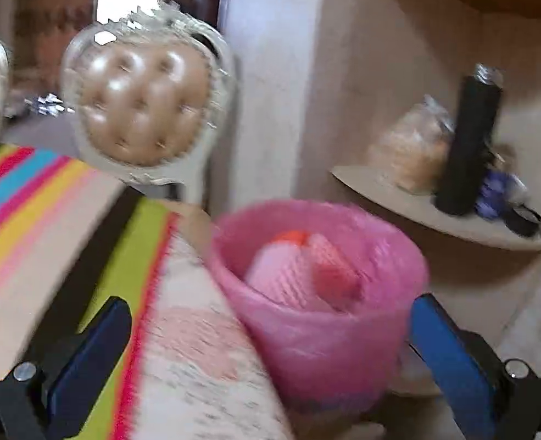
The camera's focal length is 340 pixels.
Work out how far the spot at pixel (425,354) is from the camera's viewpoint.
9.3 cm
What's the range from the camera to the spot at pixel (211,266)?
31.7 cm
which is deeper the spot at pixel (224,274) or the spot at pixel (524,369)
the spot at pixel (224,274)
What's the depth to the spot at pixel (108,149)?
94.4 cm
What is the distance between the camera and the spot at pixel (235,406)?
19.6 cm
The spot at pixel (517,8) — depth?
36.2 cm
